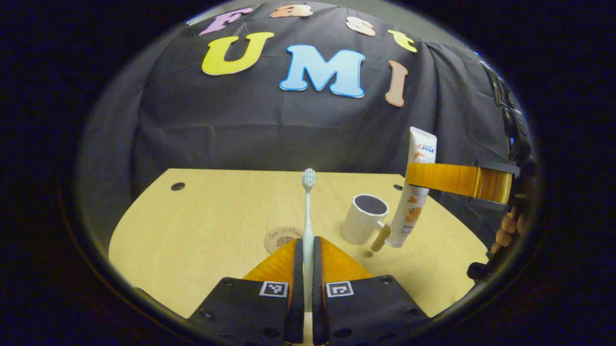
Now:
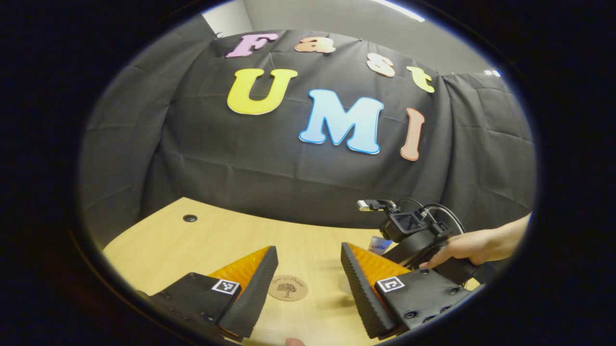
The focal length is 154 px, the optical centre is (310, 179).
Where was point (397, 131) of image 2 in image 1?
[380, 78]
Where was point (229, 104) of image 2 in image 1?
[204, 69]
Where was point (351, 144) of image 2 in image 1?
[334, 89]
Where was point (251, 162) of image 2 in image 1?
[233, 118]
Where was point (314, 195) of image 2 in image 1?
[301, 142]
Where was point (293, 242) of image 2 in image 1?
[286, 190]
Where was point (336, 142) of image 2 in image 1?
[318, 88]
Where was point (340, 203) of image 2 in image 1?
[328, 145]
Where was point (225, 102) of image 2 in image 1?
[200, 69]
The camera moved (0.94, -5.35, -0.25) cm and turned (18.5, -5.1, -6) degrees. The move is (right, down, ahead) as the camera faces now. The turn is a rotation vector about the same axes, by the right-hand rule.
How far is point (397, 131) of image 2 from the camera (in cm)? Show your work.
Match in image 1: (380, 78)
Lens distortion: too large to triangulate
Depth ≈ 73.7 cm
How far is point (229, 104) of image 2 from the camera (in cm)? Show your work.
Match in image 1: (204, 69)
Lens distortion: too large to triangulate
Depth ≈ 65.6 cm
